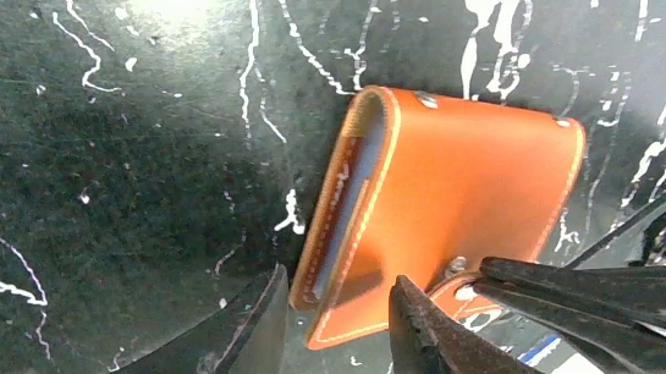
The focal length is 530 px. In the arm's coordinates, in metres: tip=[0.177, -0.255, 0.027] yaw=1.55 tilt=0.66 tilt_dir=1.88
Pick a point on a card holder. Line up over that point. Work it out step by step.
Card holder: pixel (457, 198)
Going straight down, the gripper lands at: (333, 278)
Offset right in the picture ≈ 0.041 m
Offset up in the picture ≈ 0.014 m
Picture right, in the arm's axes = (cos(yaw), sin(yaw)) = (cos(1.55), sin(1.55)) = (0.021, 1.000)
Picture up, in the arm's axes = (-sin(yaw), cos(yaw)) = (-1.000, 0.021)
Move = offset right × picture right + offset up × picture up = 0.041 × (0.021, 1.000) + 0.014 × (-1.000, 0.021) = (-0.013, 0.041) m
New position = tip + move = (0.177, -0.255) + (-0.013, 0.041) = (0.164, -0.214) m
Distance to move = √((-0.013)² + 0.041²) = 0.043 m
Lined up to begin with (within 0.02 m)? 0.043 ≥ 0.02, so no
